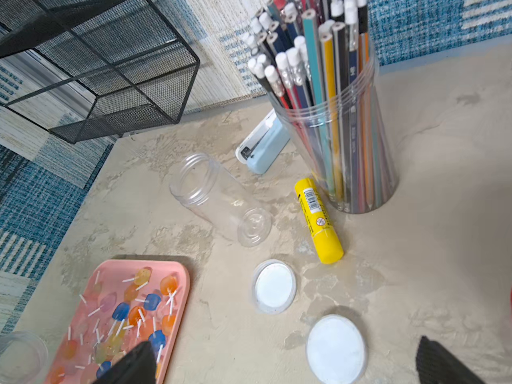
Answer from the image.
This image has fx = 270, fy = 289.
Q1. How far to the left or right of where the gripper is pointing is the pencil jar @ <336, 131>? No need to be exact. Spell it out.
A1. Right by four centimetres.

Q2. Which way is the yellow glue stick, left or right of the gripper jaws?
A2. Right.

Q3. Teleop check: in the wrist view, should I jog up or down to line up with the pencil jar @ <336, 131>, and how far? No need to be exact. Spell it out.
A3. Up by four centimetres.

